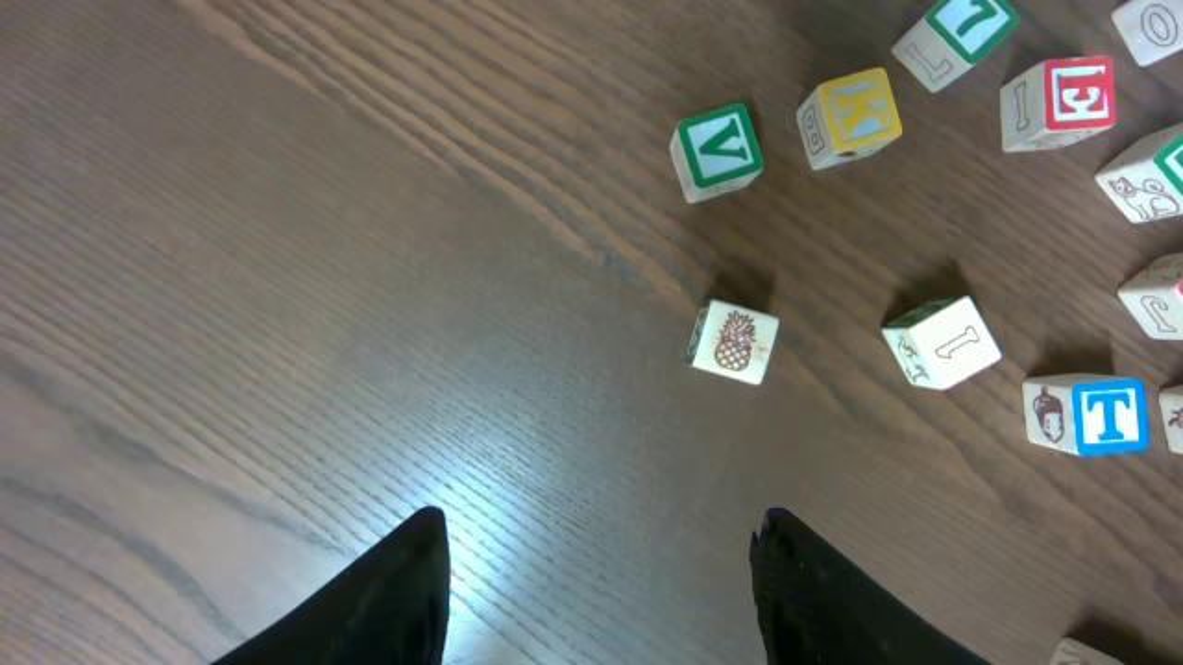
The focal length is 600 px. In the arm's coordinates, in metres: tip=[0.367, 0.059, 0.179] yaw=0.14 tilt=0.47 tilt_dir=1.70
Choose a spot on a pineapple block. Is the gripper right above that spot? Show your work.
Pineapple block: pixel (732, 340)
Where the gripper would land: (590, 412)
Error right in the image ~ 0.058 m
Error up in the image ~ 0.033 m
Image right, in the arm's axes = (cos(yaw), sin(yaw)) = (cos(0.14), sin(0.14)) = (0.990, 0.140)
Image up, in the arm's axes = (-sin(yaw), cos(yaw)) = (-0.140, 0.990)
Move = error right * image right + error up * image up = 0.058 * (0.990, 0.140) + 0.033 * (-0.140, 0.990) = (0.053, 0.041) m
New position = tip + move = (0.367, 0.059) + (0.053, 0.041) = (0.420, 0.100) m
Length of the move = sqrt(0.053**2 + 0.041**2) = 0.067 m
Lined up (within 0.02 m)? 0.067 >= 0.02, so no
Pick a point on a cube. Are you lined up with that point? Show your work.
Cube: pixel (938, 338)
Where the gripper would land: (590, 412)
Error right in the image ~ 0.144 m
Error up in the image ~ 0.035 m
Image right, in the arm's axes = (cos(yaw), sin(yaw)) = (cos(0.14), sin(0.14)) = (0.990, 0.140)
Image up, in the arm's axes = (-sin(yaw), cos(yaw)) = (-0.140, 0.990)
Move = error right * image right + error up * image up = 0.144 * (0.990, 0.140) + 0.035 * (-0.140, 0.990) = (0.138, 0.055) m
New position = tip + move = (0.367, 0.059) + (0.138, 0.055) = (0.505, 0.114) m
Length of the move = sqrt(0.138**2 + 0.055**2) = 0.149 m
Lined up (within 0.02 m)? 0.149 >= 0.02, so no
